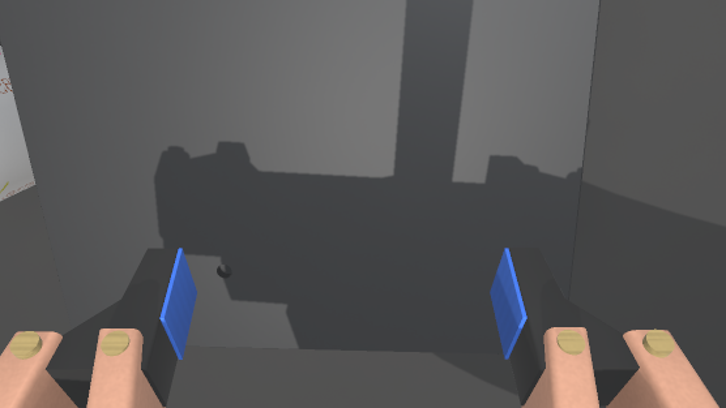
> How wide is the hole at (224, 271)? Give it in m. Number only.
0.005
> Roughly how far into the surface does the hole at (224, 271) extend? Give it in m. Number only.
0.003
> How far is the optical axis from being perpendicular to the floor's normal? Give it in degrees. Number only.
70
